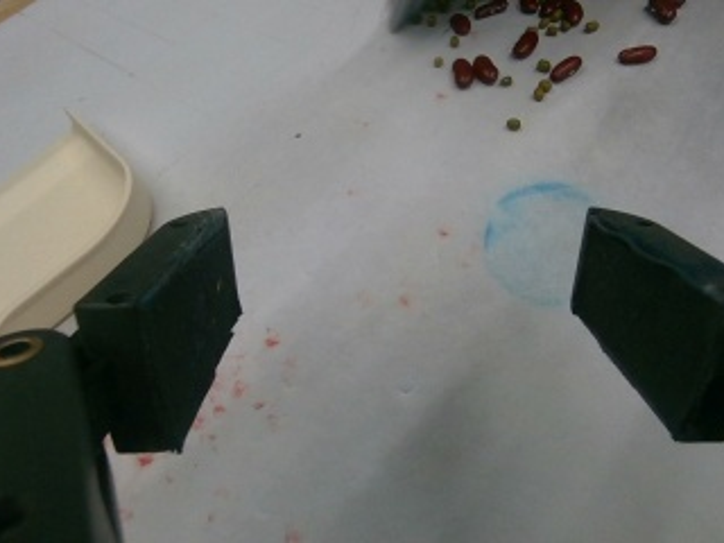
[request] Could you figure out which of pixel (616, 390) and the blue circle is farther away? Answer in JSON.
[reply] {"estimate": "blue circle"}
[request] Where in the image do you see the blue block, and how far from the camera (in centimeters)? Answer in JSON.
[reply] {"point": null, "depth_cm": null}
